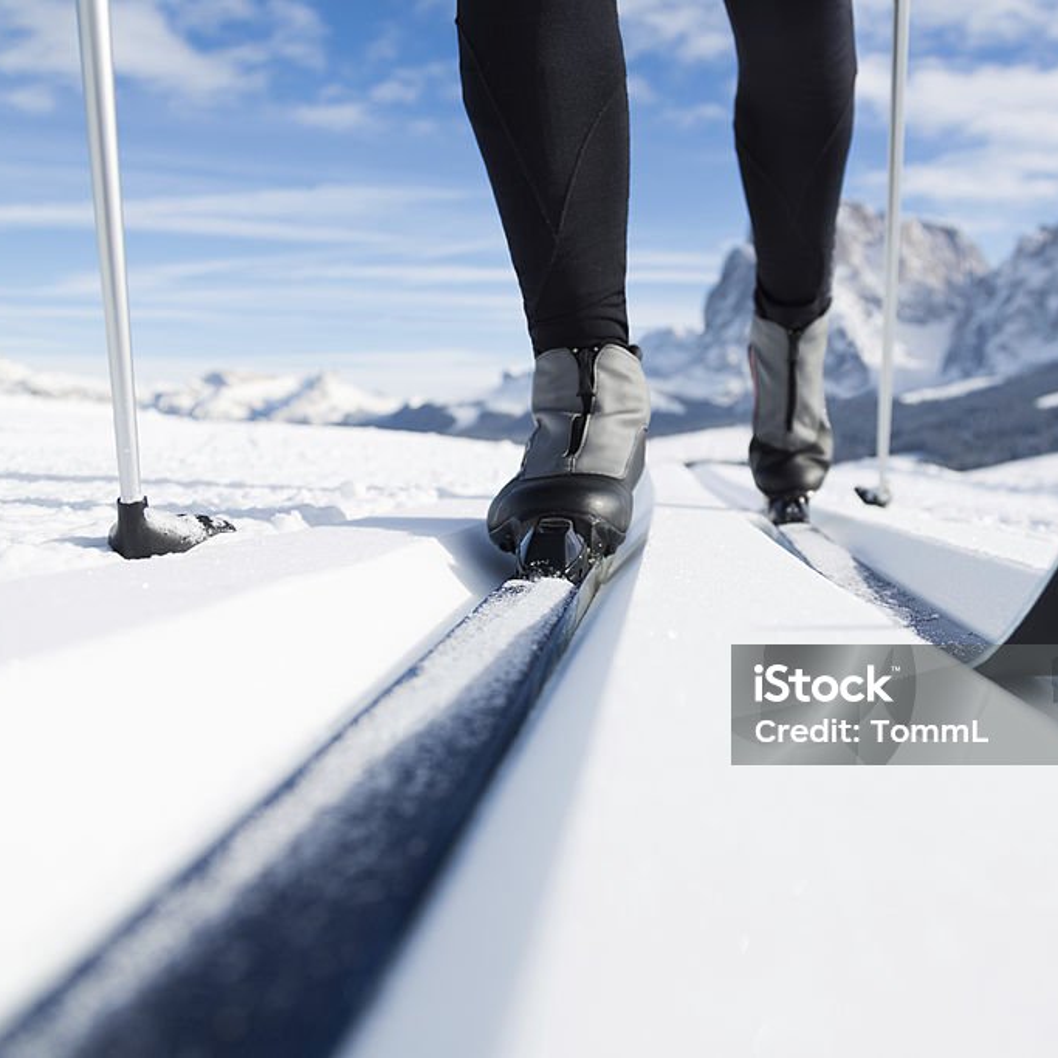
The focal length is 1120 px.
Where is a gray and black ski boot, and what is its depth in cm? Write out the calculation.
Position in the image: (577, 460)
Edge pixels: (541, 575), (612, 343)
Apparent span = sqrt((612 - 541)^2 + (575 - 343)^2) = 243 px
Actual span: about 18.0 cm
Distance = focal length * actual span / apparent span = 1120 * 18.0 / 243 = 83.0 cm
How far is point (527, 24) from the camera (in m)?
0.823
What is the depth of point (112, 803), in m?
0.761
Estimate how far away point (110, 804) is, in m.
0.761
